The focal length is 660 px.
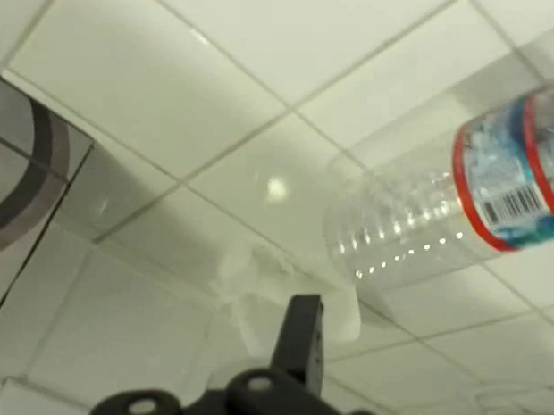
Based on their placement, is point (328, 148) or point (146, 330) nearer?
point (328, 148)

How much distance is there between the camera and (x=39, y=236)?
0.378 meters

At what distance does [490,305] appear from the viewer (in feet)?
1.399

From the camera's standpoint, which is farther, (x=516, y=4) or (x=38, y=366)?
(x=38, y=366)

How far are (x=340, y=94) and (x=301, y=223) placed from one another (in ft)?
0.391

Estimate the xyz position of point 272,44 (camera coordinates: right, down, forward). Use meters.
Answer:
(-0.001, -0.073, 0.300)

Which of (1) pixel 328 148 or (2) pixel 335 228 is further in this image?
(2) pixel 335 228

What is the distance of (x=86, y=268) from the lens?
511 mm

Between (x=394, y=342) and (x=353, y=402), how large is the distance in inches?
5.50

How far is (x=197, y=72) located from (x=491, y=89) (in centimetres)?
14.1

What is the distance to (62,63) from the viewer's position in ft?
1.173

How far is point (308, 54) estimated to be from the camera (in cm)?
29.8

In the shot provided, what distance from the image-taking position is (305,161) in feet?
1.182

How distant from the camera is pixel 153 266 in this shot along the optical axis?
519 millimetres

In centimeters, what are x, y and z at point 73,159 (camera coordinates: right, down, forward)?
(-11.5, -2.7, 40.2)

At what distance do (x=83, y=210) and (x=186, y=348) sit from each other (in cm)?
13.7

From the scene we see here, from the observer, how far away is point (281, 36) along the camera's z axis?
29.4cm
